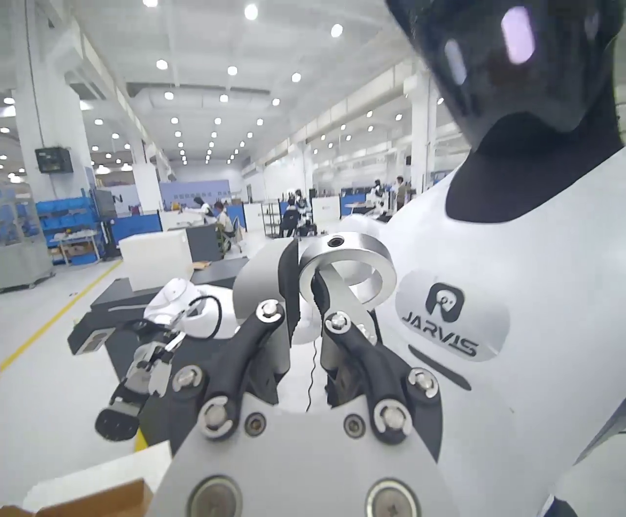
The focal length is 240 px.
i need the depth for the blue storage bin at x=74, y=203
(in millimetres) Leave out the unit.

4611

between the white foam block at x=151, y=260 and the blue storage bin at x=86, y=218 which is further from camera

blue storage bin

